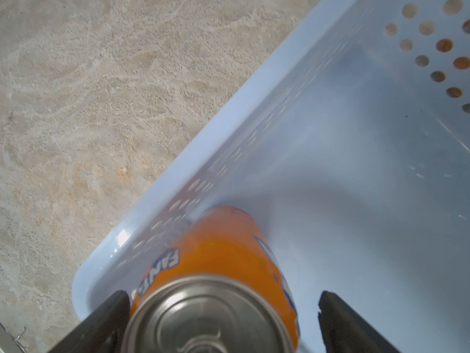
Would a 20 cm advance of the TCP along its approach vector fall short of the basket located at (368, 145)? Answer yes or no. No
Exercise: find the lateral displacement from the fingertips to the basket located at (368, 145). About 0.115 m to the right, I think.
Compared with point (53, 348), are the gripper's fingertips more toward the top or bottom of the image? The gripper's fingertips are closer to the top edge than point (53, 348).
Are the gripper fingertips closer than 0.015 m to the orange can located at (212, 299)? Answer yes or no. No
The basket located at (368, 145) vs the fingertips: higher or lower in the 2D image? In the 2D image, the basket located at (368, 145) appears higher than the fingertips.
